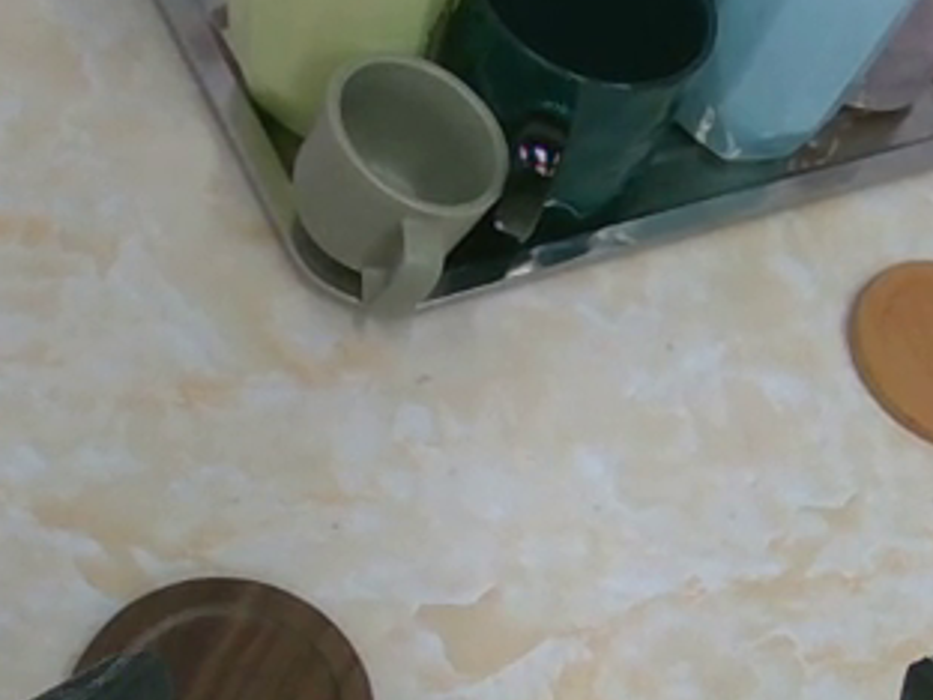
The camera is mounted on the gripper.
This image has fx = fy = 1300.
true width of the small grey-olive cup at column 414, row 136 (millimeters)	59
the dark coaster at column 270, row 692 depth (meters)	0.387
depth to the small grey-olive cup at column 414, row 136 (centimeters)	45.4
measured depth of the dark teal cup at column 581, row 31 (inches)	19.1
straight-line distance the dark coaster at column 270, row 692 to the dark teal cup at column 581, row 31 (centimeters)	27.4
